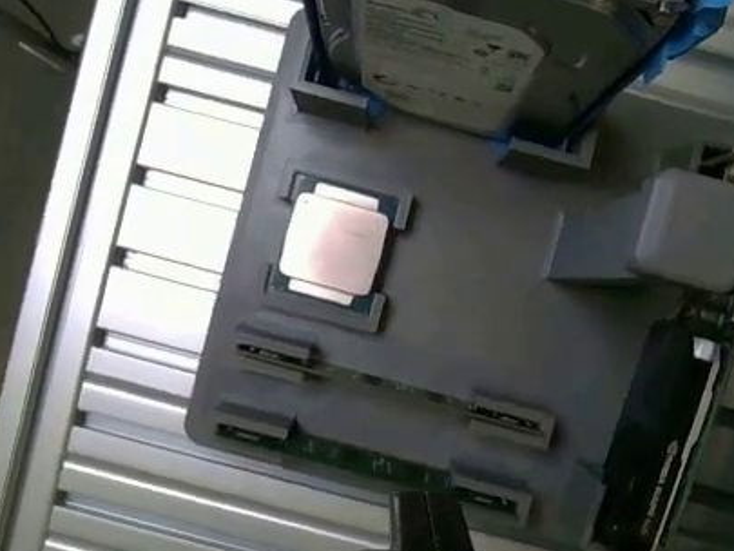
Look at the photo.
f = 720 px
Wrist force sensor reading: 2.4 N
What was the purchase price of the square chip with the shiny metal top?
Cannot be determined from the photo.

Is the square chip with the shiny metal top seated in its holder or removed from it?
Seated in its holder.

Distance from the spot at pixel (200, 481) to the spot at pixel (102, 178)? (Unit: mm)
In the real scene, the spot at pixel (102, 178) and the spot at pixel (200, 481) are separated by 152 mm, point to point.

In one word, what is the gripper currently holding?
Nothing

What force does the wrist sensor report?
2.4 N.

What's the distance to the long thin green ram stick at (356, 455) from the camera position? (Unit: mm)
From the viewpoint of this photo, the long thin green ram stick at (356, 455) is 325 mm away.

